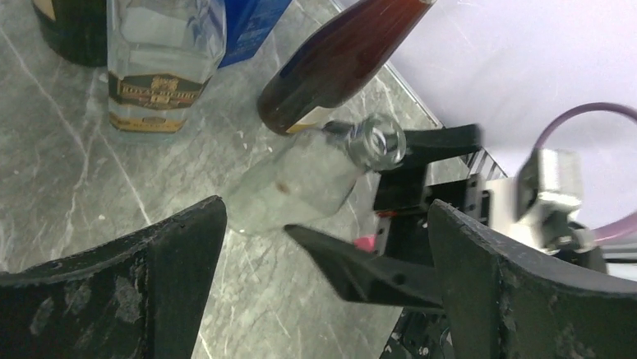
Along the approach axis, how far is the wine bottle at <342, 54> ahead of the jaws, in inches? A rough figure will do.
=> around 7 in
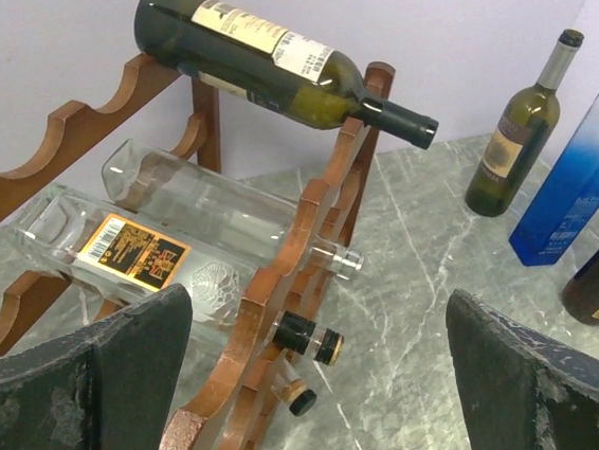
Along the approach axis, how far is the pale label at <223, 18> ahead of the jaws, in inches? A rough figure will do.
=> around 13 in
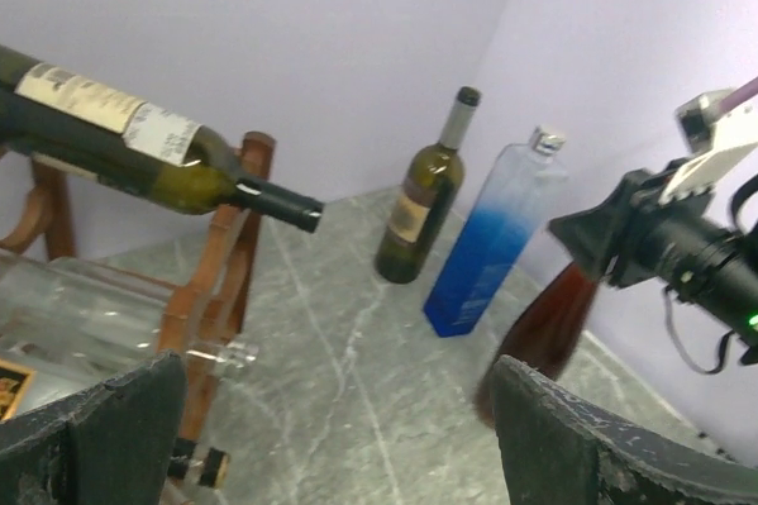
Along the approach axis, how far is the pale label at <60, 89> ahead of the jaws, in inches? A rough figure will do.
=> around 11 in
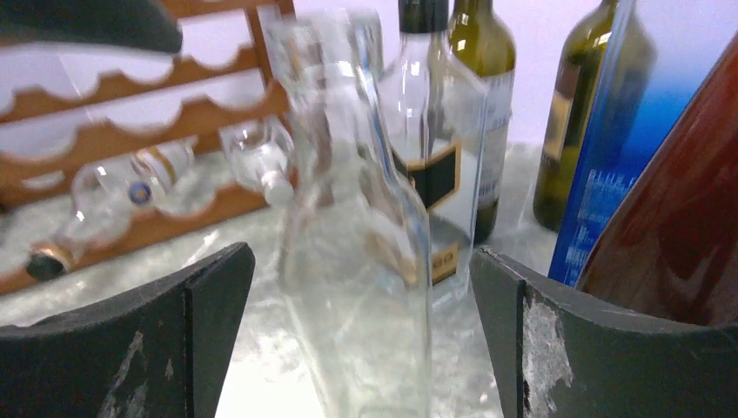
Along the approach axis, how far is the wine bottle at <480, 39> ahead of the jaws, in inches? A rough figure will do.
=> around 8 in
